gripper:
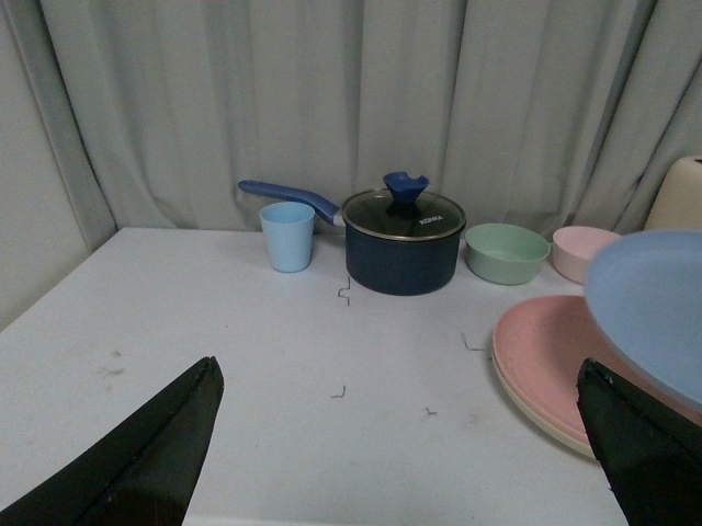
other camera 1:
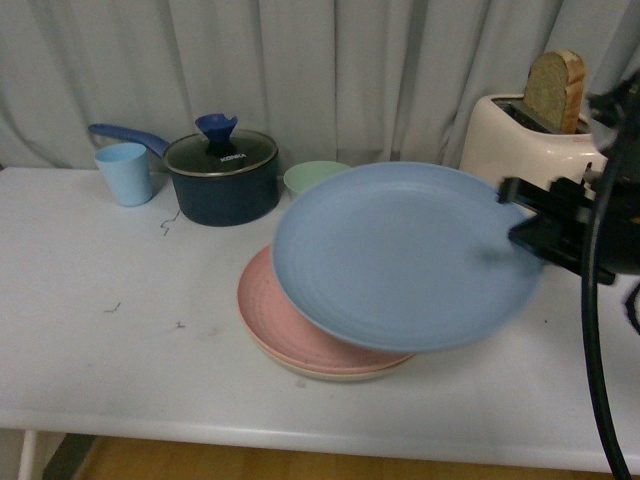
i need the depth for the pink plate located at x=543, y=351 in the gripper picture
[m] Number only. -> 0.48
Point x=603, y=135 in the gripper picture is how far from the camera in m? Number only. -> 0.62
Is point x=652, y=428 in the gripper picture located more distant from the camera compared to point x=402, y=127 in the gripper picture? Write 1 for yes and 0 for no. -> 0
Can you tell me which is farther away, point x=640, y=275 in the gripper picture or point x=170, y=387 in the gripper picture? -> point x=640, y=275 in the gripper picture
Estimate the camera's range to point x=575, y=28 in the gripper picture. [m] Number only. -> 0.54
